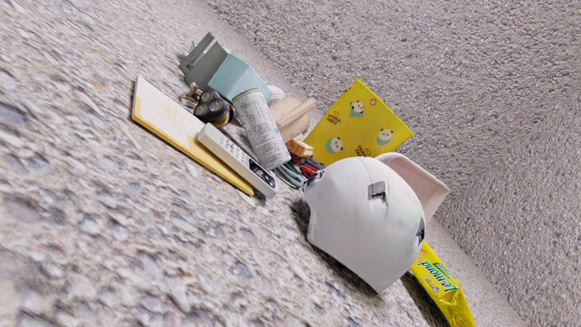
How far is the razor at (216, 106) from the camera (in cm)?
76.8
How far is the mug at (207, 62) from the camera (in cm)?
86.6
